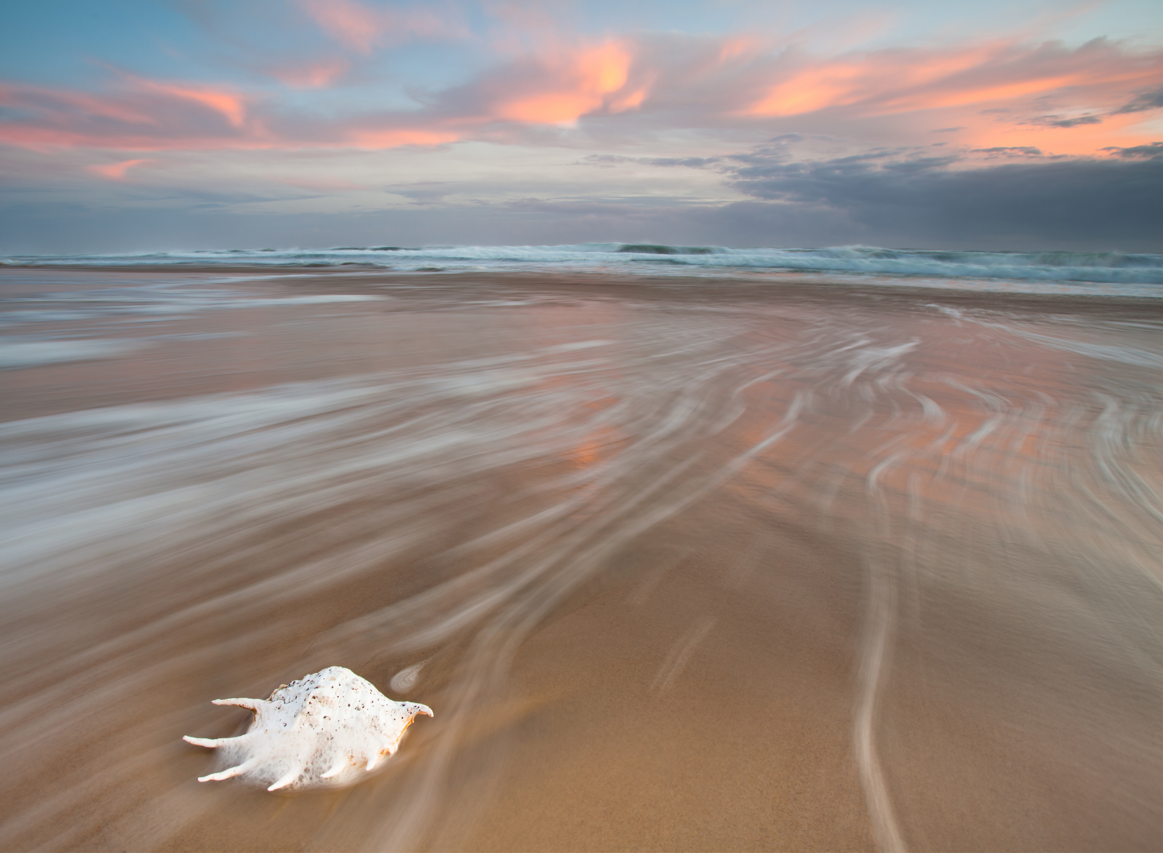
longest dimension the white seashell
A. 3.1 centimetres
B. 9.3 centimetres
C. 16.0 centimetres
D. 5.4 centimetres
C
